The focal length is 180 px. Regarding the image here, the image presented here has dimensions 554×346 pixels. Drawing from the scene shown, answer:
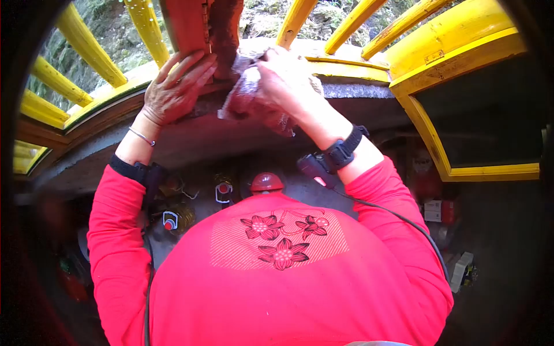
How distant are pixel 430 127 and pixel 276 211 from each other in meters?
0.482

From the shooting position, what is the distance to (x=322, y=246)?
164mm

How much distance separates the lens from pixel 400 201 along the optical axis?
0.209 metres

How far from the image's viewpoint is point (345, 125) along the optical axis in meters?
0.238

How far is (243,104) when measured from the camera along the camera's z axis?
0.258m

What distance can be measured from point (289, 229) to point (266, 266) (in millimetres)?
54

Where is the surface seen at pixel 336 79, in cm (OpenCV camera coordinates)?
(11.7, -20.6, 34.9)

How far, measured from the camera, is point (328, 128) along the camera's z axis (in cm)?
23.5

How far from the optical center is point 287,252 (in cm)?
16.9

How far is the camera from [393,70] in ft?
1.214

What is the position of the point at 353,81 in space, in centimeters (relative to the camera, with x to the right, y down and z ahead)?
(16.9, -21.7, 36.8)

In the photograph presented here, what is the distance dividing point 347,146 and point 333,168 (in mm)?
40

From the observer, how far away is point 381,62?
14.50 inches

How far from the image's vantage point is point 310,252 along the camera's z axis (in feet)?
0.532

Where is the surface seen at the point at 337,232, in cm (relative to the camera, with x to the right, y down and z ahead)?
(5.5, 6.4, 17.1)
